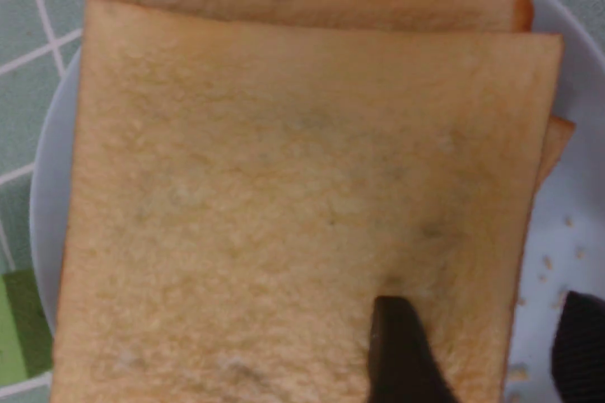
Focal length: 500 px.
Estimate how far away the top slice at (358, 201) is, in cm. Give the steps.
True size ≈ 10.2 cm
Endpoints: (70, 201), (532, 201)
Size in the image = 532 - 70 = 462 px
Depth = focal length * true size / size in the image = 500 * 10.2 / 462 = 11.0 cm
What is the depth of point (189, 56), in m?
0.113
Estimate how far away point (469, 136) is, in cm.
10.5
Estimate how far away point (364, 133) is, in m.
0.108
